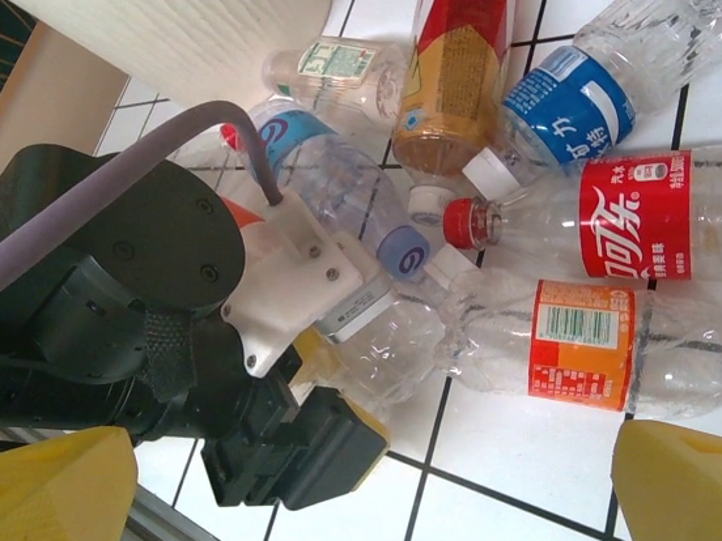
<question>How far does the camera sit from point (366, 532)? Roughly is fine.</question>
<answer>In this image, the depth of point (366, 532) is roughly 0.31 meters.</answer>
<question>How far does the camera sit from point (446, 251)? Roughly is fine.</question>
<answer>In this image, the depth of point (446, 251) is roughly 0.30 meters.</answer>
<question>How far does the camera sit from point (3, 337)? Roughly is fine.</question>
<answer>In this image, the depth of point (3, 337) is roughly 0.16 meters.</answer>
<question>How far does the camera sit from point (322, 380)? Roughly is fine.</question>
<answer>In this image, the depth of point (322, 380) is roughly 0.31 meters.</answer>
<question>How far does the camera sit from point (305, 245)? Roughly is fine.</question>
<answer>In this image, the depth of point (305, 245) is roughly 0.24 meters.</answer>
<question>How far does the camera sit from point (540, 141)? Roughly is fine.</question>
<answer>In this image, the depth of point (540, 141) is roughly 0.27 meters.</answer>
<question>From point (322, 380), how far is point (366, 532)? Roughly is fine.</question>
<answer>The 3D distance between point (322, 380) and point (366, 532) comes to 0.10 meters.</answer>
